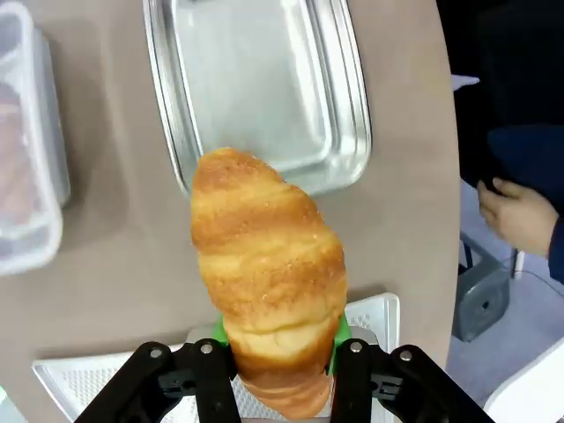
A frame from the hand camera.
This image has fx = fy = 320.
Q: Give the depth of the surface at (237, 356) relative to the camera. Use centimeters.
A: About 10.6cm from the camera.
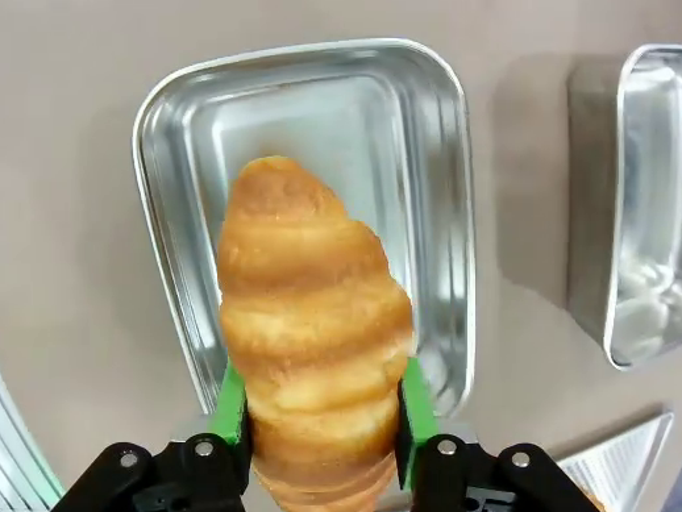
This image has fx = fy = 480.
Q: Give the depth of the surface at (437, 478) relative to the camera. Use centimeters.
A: About 9.2cm from the camera.
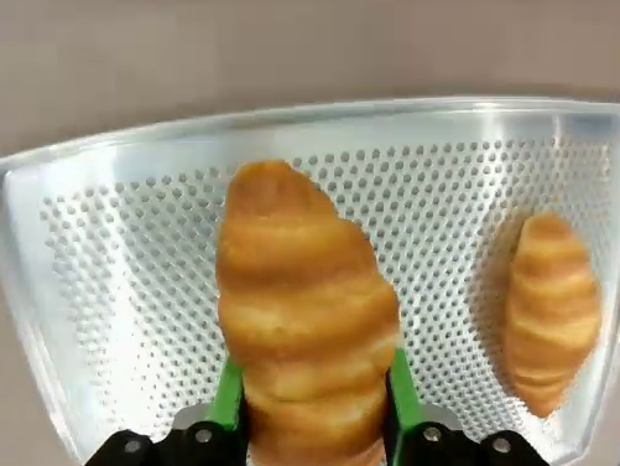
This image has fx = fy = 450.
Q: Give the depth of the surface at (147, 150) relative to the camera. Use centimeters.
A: About 20.3cm from the camera.
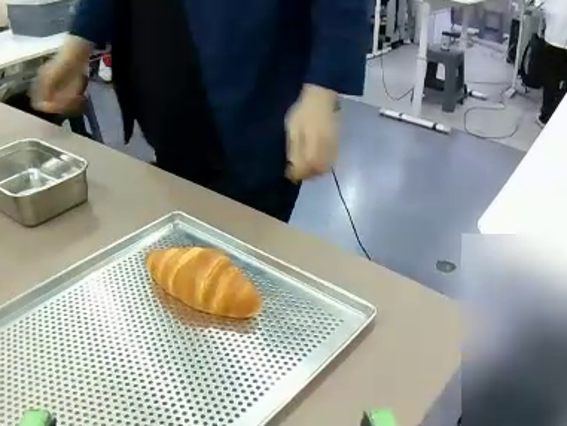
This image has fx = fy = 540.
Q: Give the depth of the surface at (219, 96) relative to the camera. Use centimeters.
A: About 78.3cm from the camera.
